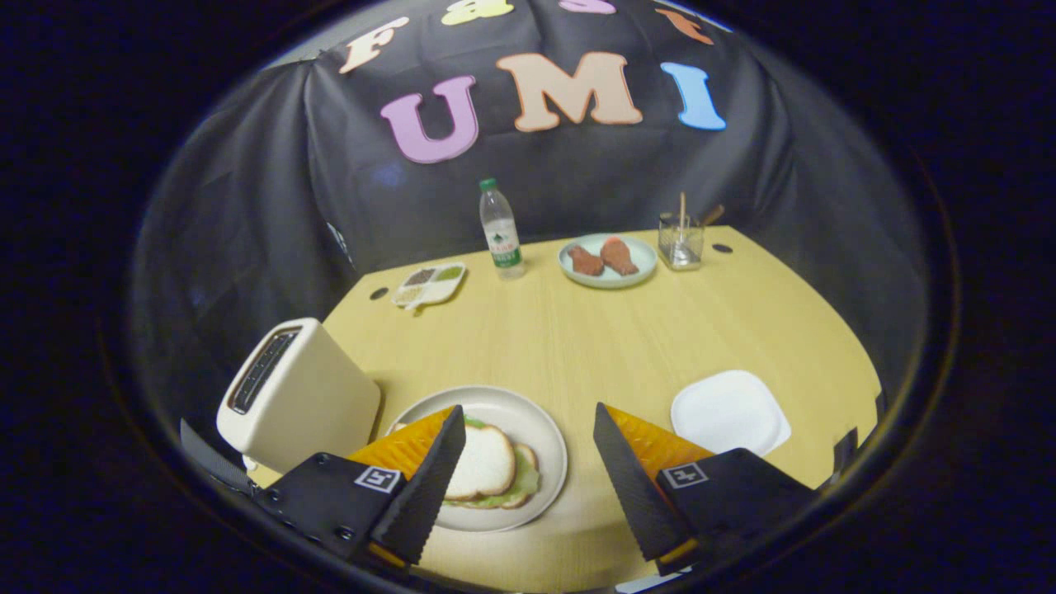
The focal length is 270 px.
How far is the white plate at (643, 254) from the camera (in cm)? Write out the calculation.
Actual span: about 21.6 cm
Edges: (558, 261), (656, 261)
Apparent span = 656 - 558 = 98 px
Depth = focal length * actual span / apparent span = 270 * 21.6 / 98 = 59.5 cm
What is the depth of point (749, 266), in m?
0.510
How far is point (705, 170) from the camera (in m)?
0.614
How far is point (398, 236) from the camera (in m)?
0.805
